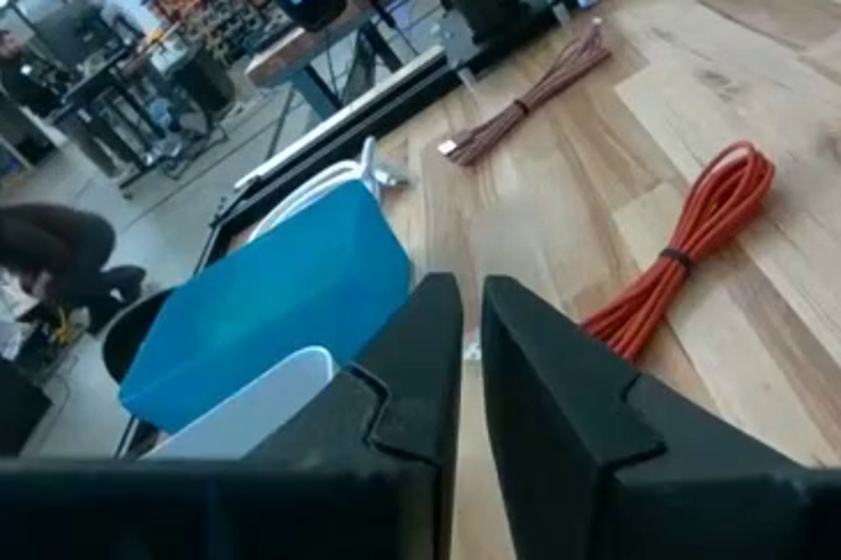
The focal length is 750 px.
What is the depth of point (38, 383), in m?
3.638
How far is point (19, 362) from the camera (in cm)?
396.4
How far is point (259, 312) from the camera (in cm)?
56.9
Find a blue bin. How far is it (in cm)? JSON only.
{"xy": [316, 296], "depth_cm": 42.2}
